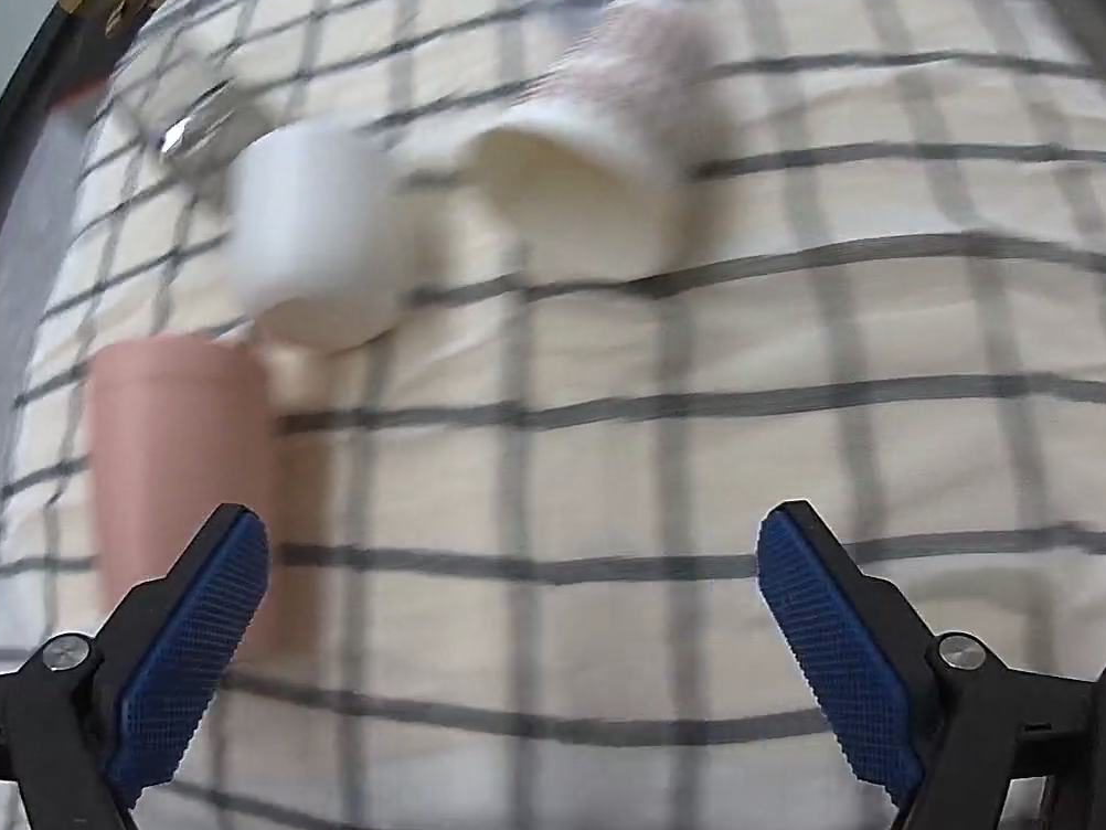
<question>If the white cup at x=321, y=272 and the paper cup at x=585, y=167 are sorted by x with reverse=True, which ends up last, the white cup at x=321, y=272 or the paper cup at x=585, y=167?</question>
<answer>the white cup</answer>
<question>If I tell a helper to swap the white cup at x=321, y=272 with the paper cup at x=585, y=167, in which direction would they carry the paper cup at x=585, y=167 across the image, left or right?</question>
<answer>left</answer>
